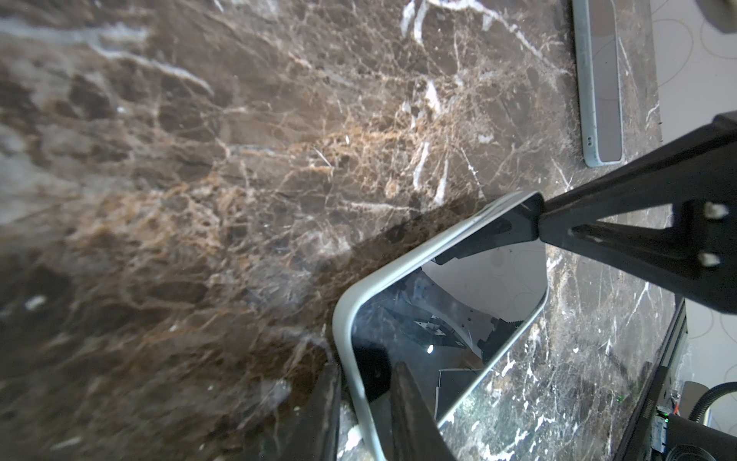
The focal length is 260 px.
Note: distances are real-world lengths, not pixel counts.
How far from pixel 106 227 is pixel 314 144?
63 mm

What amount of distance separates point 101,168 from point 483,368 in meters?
0.163

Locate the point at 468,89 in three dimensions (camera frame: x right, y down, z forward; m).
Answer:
(0.059, -0.075, 0.147)

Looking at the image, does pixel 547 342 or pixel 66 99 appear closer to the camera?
pixel 66 99

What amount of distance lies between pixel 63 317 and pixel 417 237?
0.382 feet

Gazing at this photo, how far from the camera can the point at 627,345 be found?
29.6cm

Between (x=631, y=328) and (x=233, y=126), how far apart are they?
0.442 meters

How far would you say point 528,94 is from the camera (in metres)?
0.184

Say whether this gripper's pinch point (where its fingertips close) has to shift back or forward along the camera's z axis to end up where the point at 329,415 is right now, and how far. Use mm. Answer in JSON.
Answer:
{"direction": "back", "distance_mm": 25}

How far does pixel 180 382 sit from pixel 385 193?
0.093 m

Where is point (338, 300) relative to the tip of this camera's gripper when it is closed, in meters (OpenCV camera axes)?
(-0.010, -0.026, 0.006)

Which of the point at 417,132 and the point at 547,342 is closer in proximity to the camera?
the point at 417,132

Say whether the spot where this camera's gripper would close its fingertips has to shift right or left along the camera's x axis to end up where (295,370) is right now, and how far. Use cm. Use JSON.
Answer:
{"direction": "left", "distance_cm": 2.4}

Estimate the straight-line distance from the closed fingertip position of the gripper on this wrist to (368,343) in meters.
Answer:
0.014

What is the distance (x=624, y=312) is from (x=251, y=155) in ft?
1.330

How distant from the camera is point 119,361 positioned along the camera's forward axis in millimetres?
67

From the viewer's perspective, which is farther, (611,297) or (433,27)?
(611,297)

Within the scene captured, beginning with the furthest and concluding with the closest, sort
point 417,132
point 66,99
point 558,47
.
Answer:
1. point 558,47
2. point 417,132
3. point 66,99

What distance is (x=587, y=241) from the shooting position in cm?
14.1

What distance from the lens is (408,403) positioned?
0.072 metres

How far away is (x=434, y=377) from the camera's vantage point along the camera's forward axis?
0.111m

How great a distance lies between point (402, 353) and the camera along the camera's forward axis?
0.333 feet

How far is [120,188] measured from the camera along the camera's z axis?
0.068 meters

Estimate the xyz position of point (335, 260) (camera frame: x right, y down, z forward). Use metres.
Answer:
(-0.011, 0.011, 0.100)

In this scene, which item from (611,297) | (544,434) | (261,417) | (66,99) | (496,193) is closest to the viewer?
(66,99)

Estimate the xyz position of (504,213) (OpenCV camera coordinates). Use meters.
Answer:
(0.074, -0.009, 0.137)

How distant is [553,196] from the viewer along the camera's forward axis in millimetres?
201
